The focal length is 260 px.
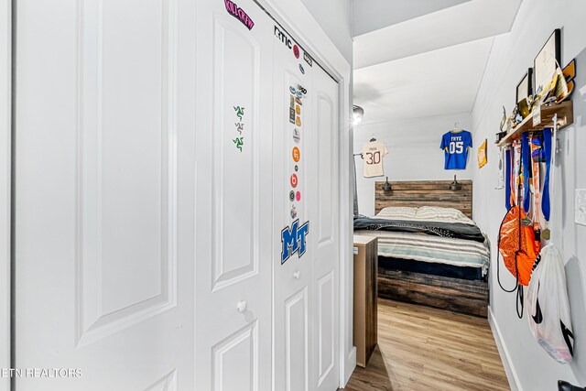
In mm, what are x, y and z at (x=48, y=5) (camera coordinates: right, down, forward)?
(-434, -339, 470)

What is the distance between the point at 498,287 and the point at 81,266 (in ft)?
9.18

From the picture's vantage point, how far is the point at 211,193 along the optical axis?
809mm

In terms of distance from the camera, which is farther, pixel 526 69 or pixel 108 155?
pixel 526 69

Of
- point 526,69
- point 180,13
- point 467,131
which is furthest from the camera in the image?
point 467,131

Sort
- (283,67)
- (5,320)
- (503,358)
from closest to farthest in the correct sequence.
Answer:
(5,320) < (283,67) < (503,358)

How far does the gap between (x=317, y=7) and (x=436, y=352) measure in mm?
2581

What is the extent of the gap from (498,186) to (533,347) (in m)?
1.17

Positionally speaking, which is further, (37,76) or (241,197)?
(241,197)

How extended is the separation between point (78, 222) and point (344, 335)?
1.70 metres

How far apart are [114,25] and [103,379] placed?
2.44 feet

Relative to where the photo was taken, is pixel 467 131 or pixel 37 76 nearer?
pixel 37 76

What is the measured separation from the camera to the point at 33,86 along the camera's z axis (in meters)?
0.45

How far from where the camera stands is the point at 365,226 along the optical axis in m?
3.54

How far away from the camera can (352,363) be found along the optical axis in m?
1.89

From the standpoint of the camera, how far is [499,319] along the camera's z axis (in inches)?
86.0

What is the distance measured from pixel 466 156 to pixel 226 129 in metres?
4.96

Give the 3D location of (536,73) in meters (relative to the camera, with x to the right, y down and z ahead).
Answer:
(1.14, -0.57, 1.24)

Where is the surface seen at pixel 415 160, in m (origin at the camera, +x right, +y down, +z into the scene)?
(2.38, -0.68, 5.15)

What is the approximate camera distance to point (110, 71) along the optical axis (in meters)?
0.56

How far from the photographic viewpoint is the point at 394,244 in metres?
3.21

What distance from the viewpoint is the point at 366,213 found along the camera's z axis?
5590 mm

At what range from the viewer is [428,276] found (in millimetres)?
3000
